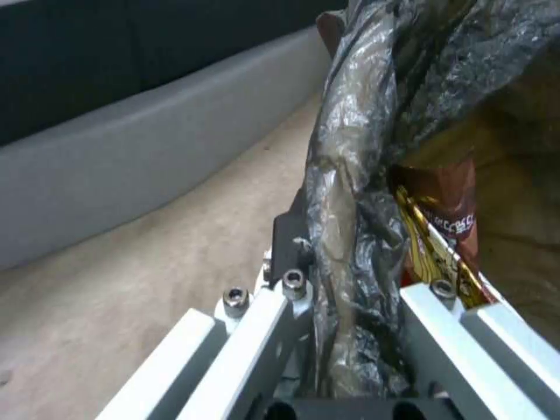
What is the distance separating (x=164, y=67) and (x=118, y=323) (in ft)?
0.933

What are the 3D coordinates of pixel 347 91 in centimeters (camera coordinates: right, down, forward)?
(3.1, -4.0, 12.7)

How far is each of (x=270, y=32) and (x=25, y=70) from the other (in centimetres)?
36.9

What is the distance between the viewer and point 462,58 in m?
0.139

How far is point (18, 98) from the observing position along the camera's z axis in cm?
35.2

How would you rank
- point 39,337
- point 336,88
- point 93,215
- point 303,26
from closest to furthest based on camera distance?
point 336,88 < point 39,337 < point 93,215 < point 303,26

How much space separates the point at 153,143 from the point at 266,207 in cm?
20.2

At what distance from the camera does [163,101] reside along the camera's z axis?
0.420m

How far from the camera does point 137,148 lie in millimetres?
427

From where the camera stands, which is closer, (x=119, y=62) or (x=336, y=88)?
(x=336, y=88)

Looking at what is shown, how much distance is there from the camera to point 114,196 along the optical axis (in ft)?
1.456

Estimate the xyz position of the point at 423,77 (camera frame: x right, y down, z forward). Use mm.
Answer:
(75, -52, 146)

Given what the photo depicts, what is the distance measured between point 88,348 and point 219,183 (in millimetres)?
281

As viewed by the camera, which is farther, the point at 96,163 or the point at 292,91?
the point at 292,91

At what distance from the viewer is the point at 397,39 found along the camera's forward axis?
132 millimetres

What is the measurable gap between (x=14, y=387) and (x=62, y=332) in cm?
5.7

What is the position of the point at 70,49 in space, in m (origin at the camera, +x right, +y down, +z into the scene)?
(-0.267, -0.156, 0.359)

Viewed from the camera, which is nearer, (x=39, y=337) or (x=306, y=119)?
(x=39, y=337)

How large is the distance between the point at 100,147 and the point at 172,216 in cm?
13.4

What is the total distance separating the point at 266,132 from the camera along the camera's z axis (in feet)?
1.946

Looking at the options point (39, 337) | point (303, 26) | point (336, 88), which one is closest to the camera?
point (336, 88)

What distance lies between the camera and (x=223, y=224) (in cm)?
48.4

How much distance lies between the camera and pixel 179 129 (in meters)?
0.451
